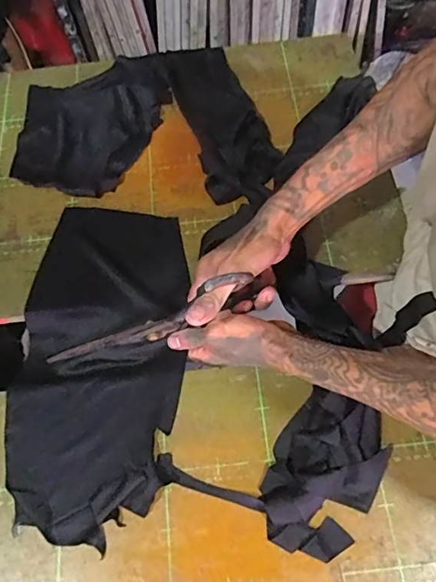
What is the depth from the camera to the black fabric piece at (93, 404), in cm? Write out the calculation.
Opposite edges: (131, 211), (63, 545)
True size parallel to the image plane ≈ 36.7 cm
Size in pixels = √((131 - 63)² + (545 - 211)²) = 341 px
Focal length ≈ 480 px
Distance = focal length × true size / size in pixels = 480 × 36.7 / 341 = 51.7 cm
